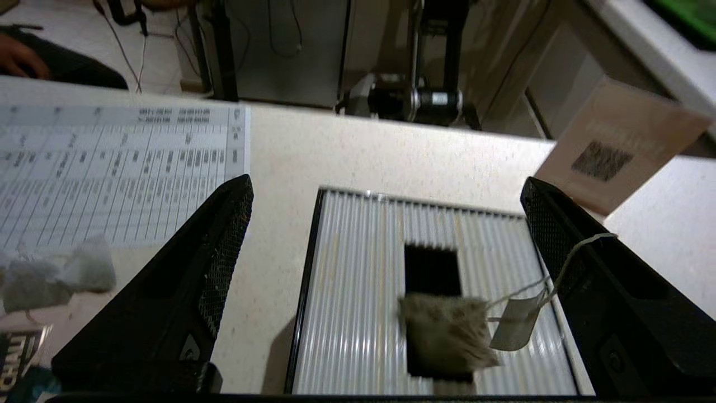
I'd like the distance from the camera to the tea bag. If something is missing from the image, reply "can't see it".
16.5 cm
